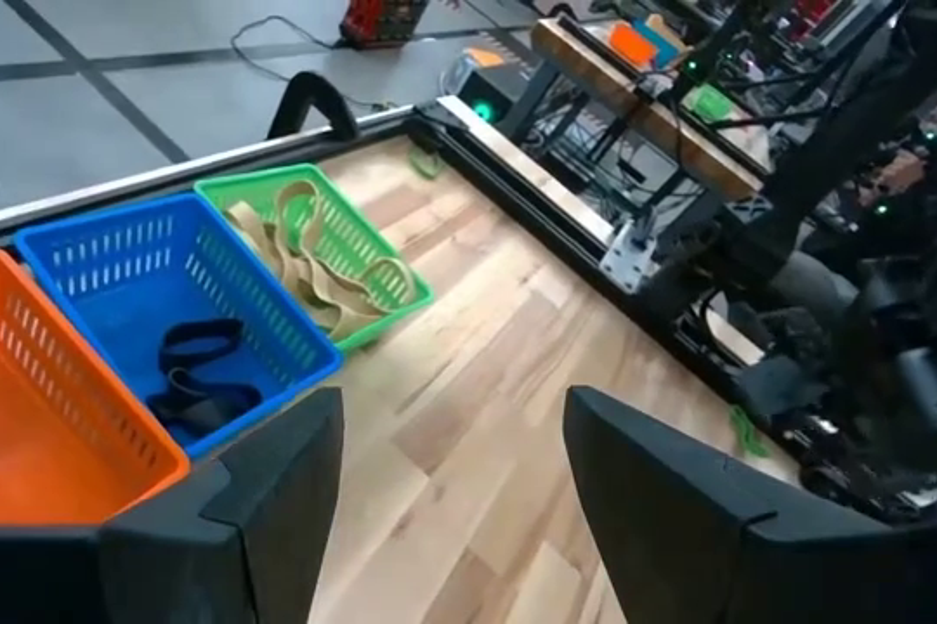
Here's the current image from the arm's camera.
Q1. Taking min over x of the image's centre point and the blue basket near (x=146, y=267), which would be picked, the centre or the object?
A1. the object

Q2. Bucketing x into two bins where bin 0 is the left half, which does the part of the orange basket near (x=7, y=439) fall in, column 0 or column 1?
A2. column 0

